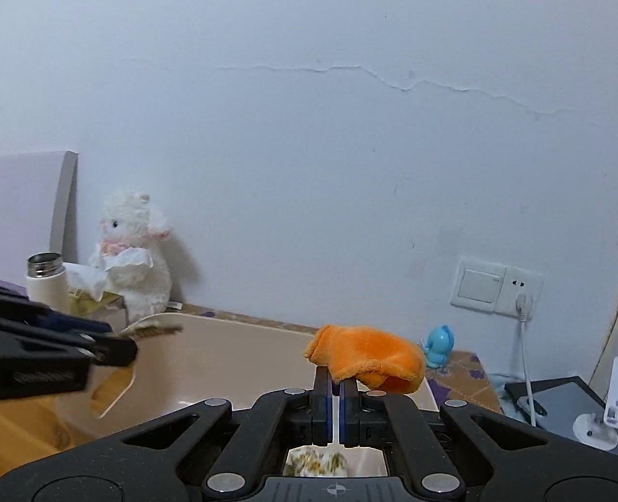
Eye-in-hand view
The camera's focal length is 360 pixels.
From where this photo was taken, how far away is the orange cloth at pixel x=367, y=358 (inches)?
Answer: 5.0
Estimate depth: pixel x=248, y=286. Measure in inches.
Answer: 25.9
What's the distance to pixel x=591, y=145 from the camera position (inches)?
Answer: 19.5
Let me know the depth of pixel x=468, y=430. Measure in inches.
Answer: 2.7
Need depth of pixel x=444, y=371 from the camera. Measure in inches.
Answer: 21.3
